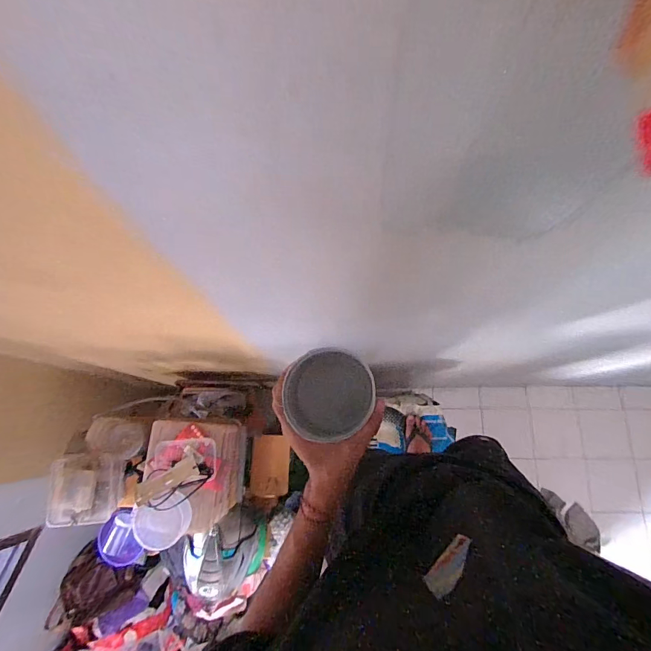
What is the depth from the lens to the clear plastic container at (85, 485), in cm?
122.8
